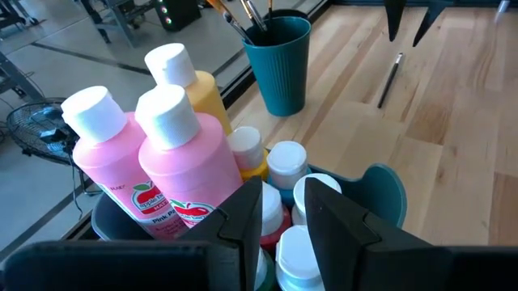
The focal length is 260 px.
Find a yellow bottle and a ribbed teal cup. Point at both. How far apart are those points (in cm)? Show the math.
Yellow bottle: at (248, 152), depth ≈ 18.6 cm
Ribbed teal cup: at (278, 55), depth ≈ 28.6 cm
Gap across the image ≈ 10.8 cm
Depth gap = 28.6 − 18.6 = 10.0 cm
Total distance = √(gap across the image² + depth gap²) = √(10.8² + 10.0²) = 14.7 cm
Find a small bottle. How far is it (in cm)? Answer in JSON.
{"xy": [112, 136], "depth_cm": 15.0}
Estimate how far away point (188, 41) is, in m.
2.863
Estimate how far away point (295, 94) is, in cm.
33.8
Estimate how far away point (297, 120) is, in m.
0.351
